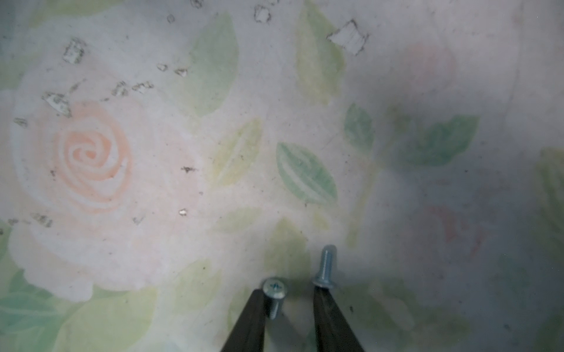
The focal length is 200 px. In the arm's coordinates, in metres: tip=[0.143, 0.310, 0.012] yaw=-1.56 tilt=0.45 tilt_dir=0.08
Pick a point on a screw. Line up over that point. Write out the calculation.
Screw: pixel (275, 289)
Where the gripper would land: (284, 291)
Offset right in the picture: about -0.005 m
Offset up in the picture: about 0.001 m
Picture right, in the arm's axes = (cos(yaw), sin(yaw)) = (cos(-1.56), sin(-1.56)) = (0.011, -1.000)
Picture up, in the arm's axes = (-sin(yaw), cos(yaw)) = (1.000, 0.011)
Move = offset right * picture right + offset up * picture up = -0.005 * (0.011, -1.000) + 0.001 * (1.000, 0.011) = (0.001, 0.005) m
New position = tip + move = (0.143, 0.310) + (0.001, 0.005) = (0.144, 0.315) m
Distance to move = sqrt(0.001^2 + 0.005^2) = 0.005 m
Already lined up (within 0.02 m)? 0.005 < 0.02, so yes
